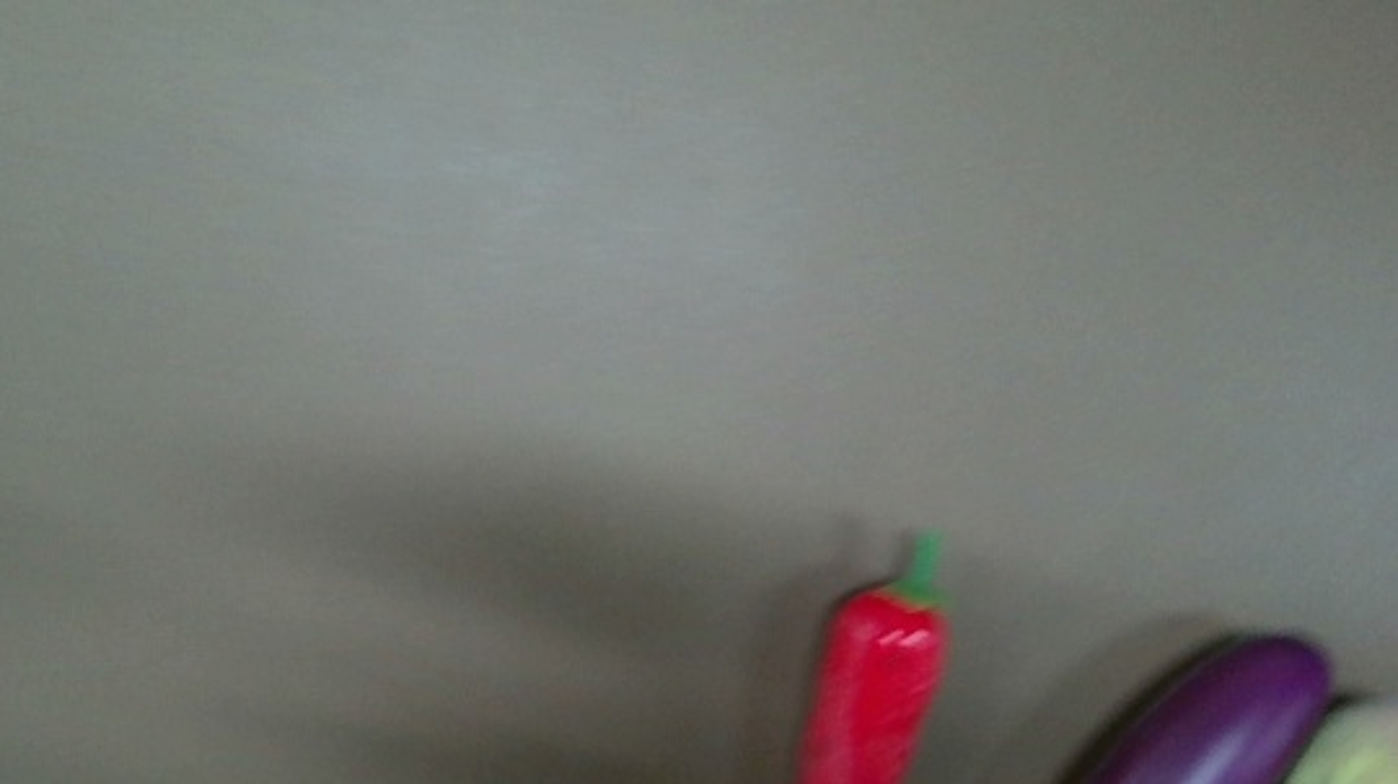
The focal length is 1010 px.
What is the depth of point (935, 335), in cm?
29.2
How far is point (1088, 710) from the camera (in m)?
0.311
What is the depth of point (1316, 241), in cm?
28.9
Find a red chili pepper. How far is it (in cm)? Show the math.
Pixel: (886, 640)
Opposite edges: (807, 734), (910, 760)
Span in pixels = √((910 - 807)² + (760 - 734)²) = 106 px
Real span ≈ 3.1 cm
Depth = focal length × real span / span in pixels = 1010 × 3.1 / 106 = 29.5 cm
